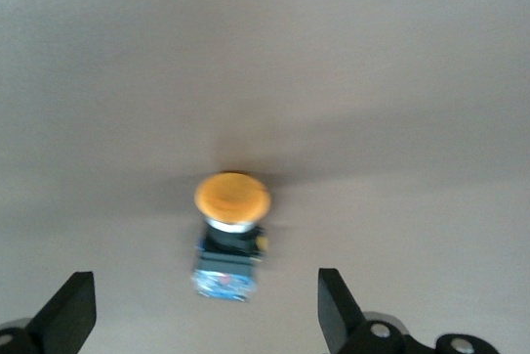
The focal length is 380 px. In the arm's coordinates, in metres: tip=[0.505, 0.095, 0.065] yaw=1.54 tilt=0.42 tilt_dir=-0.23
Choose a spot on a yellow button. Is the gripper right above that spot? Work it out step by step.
Yellow button: pixel (230, 197)
Going straight down, the gripper lands at: (219, 212)
Error right in the image ≈ 0.005 m
Error up in the image ≈ 0.003 m
Image right, in the arm's axes = (cos(yaw), sin(yaw)) = (cos(1.54), sin(1.54)) = (0.031, 1.000)
Image up, in the arm's axes = (-sin(yaw), cos(yaw)) = (-1.000, 0.031)
Move = error right × image right + error up × image up = 0.005 × (0.031, 1.000) + 0.003 × (-1.000, 0.031) = (-0.003, 0.005) m
Target = tip + move = (0.505, 0.095) + (-0.003, 0.005) = (0.502, 0.100) m
Distance to move = √((-0.003)² + 0.005²) = 0.006 m
Lined up (within 0.02 m)? 0.006 < 0.02, so yes
